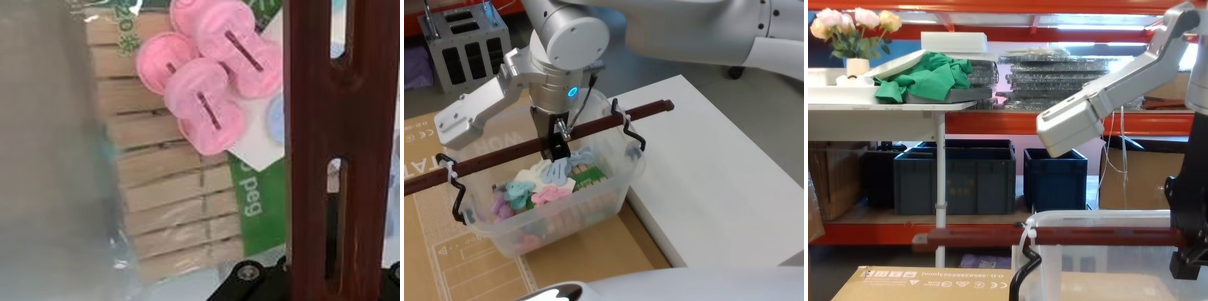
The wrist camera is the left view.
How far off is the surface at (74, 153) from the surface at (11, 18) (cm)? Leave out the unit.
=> 8.6
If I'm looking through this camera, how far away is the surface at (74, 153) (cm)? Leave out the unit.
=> 35.7
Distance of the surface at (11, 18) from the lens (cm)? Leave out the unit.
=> 31.1
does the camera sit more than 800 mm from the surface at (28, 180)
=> no
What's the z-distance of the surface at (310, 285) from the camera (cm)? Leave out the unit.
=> 12.6
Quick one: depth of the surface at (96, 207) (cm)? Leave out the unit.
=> 37.5
